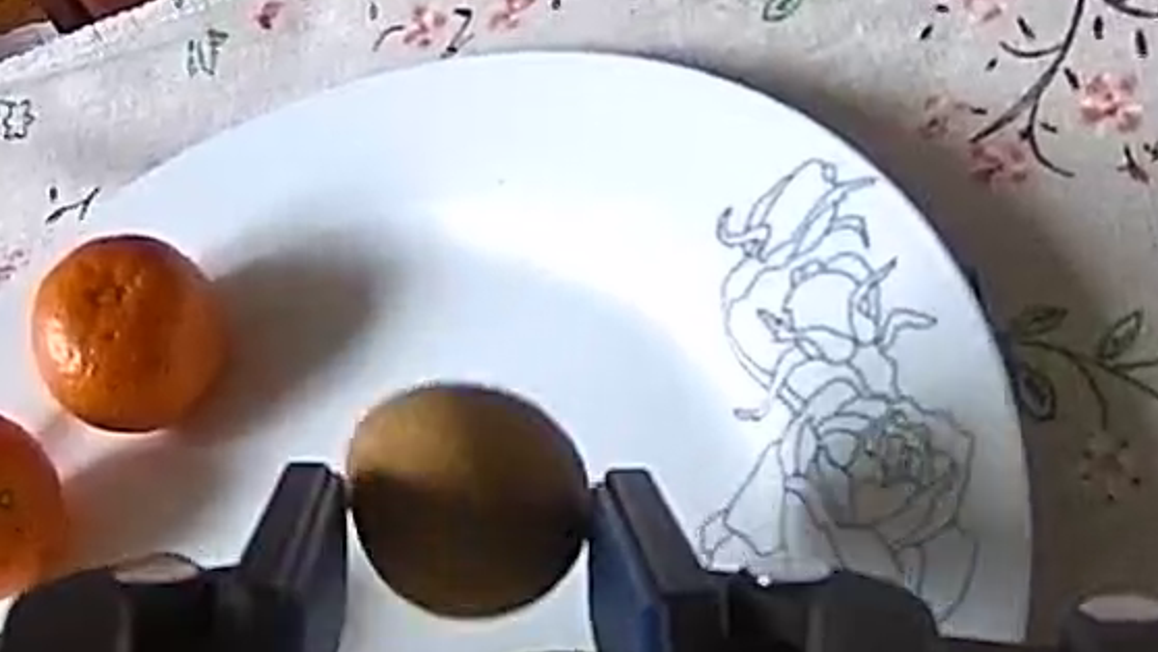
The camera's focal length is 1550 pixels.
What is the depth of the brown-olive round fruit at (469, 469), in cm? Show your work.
True size ≈ 2.2 cm
Edges: (469, 383), (469, 619)
Apparent size = 619 - 383 = 236 px
Depth = focal length * true size / apparent size = 1550 * 2.2 / 236 = 14.4 cm
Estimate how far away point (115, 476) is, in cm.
26.0
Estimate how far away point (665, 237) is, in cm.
23.8
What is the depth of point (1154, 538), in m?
0.179
